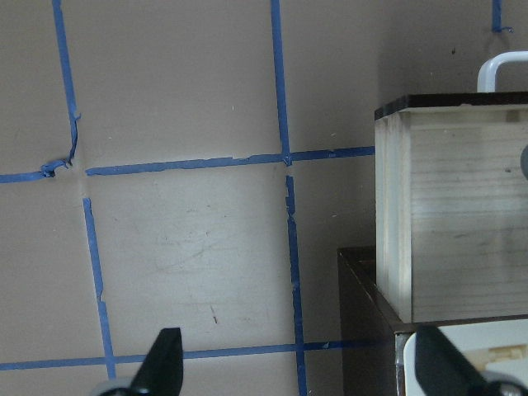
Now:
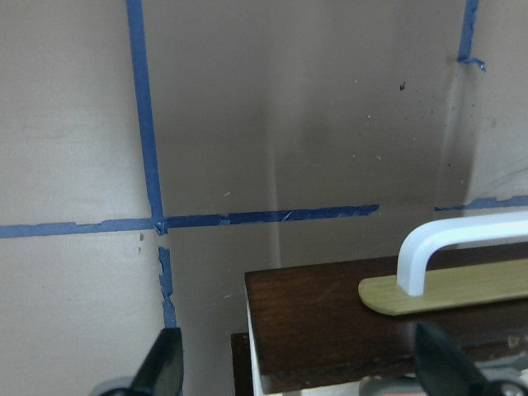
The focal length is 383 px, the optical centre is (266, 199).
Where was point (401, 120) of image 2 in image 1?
[455, 75]
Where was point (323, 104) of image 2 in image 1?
[397, 67]
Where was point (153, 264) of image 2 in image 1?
[282, 188]
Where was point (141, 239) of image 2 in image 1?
[274, 169]
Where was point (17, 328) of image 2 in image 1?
[189, 238]
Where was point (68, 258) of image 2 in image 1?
[227, 184]
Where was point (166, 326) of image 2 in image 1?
[289, 238]
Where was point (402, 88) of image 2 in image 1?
[453, 53]
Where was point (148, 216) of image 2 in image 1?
[280, 152]
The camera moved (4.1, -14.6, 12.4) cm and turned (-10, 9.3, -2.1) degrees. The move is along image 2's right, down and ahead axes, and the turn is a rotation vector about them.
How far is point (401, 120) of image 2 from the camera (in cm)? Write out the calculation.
Same point in image 1: (455, 75)
Lens distortion: small
With the camera's turn undone = (455, 75) rotated by (10, -9.3, 2.1) degrees = (399, 13)
Parallax in y = 13 - 120 = -107 px
Pixels from centre = 13 - 199 = -186 px
Depth = (focal length * move down - pixels from centre * move ahead) / parallax = (383 * (-14.6) - (-186) * 12.4) / (-107) = (-5591.8 - (-2306.4)) / (-107) = -3285.4 / (-107) = 30.7 cm
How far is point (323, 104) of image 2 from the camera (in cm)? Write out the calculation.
Same point in image 1: (397, 67)
Lens distortion: small
With the camera's turn undone = (397, 67) rotated by (10, -9.3, 2.1) degrees = (344, -2)
Parallax in y = -2 - 104 = -106 px
Pixels from centre = -2 - 199 = -201 px
Depth = (focal length * move down - pixels from centre * move ahead) / parallax = (383 * (-14.6) - (-201) * 12.4) / (-106) = (-5591.8 - (-2492.4)) / (-106) = -3099.4 / (-106) = 29.2 cm
